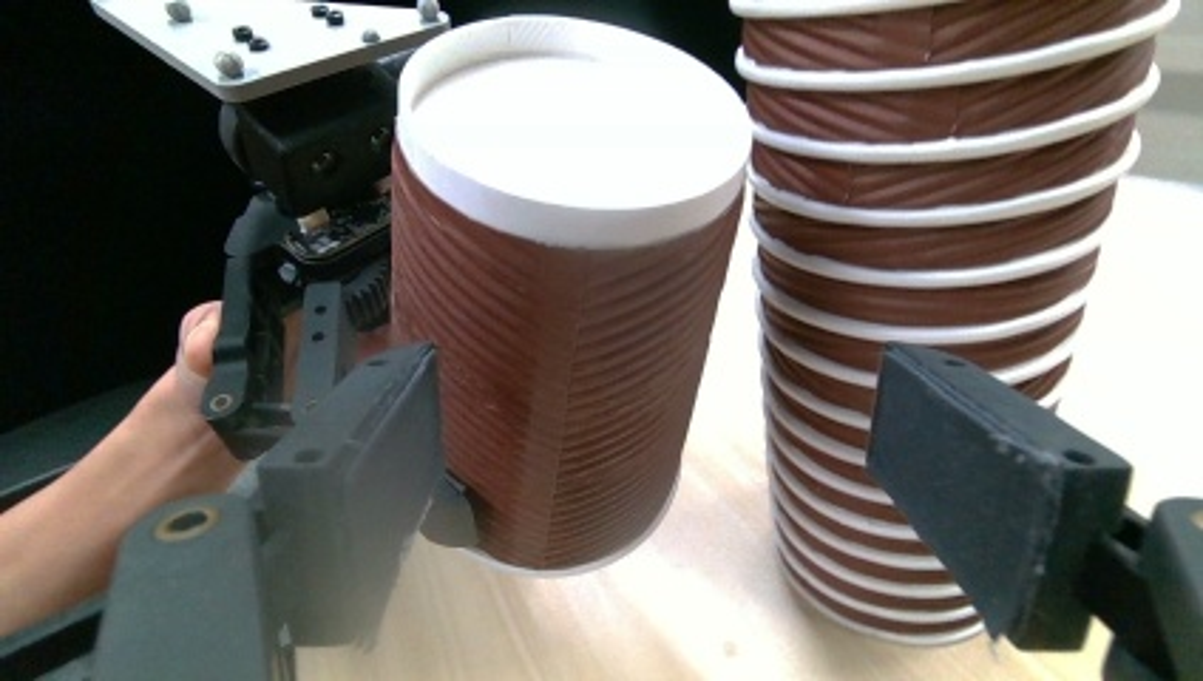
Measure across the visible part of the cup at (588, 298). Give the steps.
Real size ≈ 6.0 cm
Endpoints: (396, 277), (712, 313)
Size in pixels = √((712 - 396)² + (313 - 277)²) = 318 px
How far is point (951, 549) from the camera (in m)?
0.082
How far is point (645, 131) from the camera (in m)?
0.110
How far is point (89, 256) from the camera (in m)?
0.428
